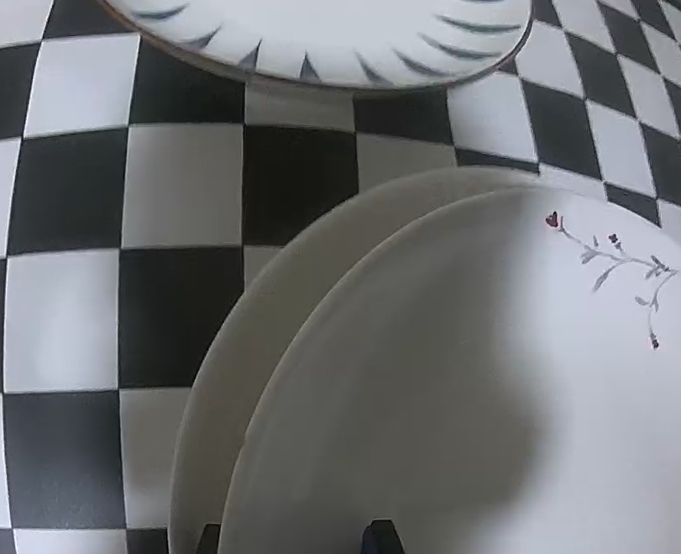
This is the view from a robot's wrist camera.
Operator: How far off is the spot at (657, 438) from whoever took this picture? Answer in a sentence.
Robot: The distance from the camera to the spot at (657, 438) comes out to 18.0 cm.
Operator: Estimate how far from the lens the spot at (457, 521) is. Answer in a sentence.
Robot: The spot at (457, 521) sits 15.9 cm from the camera.
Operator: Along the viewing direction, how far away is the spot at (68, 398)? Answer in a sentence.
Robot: The spot at (68, 398) lies at roughly 15.2 cm from the camera.
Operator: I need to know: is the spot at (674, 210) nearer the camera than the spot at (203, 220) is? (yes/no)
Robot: No
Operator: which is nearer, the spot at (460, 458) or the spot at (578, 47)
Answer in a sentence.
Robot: Between the spot at (460, 458) and the spot at (578, 47), the one that comes first in depth is the spot at (460, 458).
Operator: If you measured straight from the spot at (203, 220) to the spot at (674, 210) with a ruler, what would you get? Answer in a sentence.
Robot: The direct distance between the spot at (203, 220) and the spot at (674, 210) works out to 26.3 cm.
